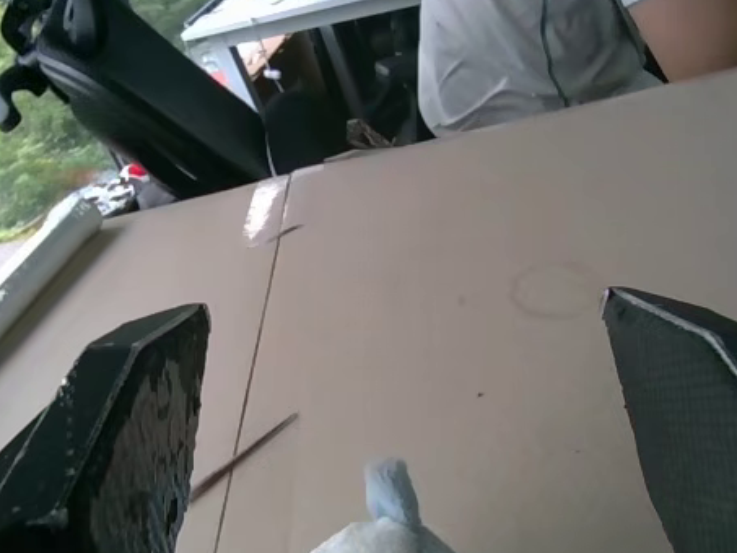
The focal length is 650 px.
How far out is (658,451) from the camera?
86mm

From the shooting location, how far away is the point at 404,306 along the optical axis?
1.111 ft

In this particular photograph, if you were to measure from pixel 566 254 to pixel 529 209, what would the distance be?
53 mm

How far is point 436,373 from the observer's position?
293 millimetres

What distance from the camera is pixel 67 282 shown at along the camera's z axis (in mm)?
478

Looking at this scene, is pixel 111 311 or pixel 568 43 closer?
pixel 111 311

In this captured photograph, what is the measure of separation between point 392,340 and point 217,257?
17.8 centimetres

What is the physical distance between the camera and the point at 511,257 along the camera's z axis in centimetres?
34.8

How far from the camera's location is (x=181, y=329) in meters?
0.09

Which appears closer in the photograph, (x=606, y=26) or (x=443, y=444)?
(x=443, y=444)

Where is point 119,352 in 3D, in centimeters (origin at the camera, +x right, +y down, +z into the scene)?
(-2.9, 0.9, 7.4)

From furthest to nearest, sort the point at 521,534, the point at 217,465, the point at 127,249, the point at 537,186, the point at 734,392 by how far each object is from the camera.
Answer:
the point at 127,249 > the point at 537,186 > the point at 217,465 > the point at 521,534 > the point at 734,392

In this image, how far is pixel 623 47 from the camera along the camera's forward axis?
766 mm

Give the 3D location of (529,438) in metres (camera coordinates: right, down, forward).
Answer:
(0.063, 0.063, 0.250)

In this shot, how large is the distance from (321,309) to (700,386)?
0.948 feet

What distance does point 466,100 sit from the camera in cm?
82.6

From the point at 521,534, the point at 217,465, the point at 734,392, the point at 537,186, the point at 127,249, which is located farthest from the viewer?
the point at 127,249

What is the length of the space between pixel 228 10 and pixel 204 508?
106.9 centimetres

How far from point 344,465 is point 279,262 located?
0.18 metres

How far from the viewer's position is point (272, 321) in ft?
1.19

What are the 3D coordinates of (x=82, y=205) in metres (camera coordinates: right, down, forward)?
(-0.235, -0.059, 0.519)

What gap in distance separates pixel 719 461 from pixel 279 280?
0.34 meters

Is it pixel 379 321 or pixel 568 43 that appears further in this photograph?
pixel 568 43
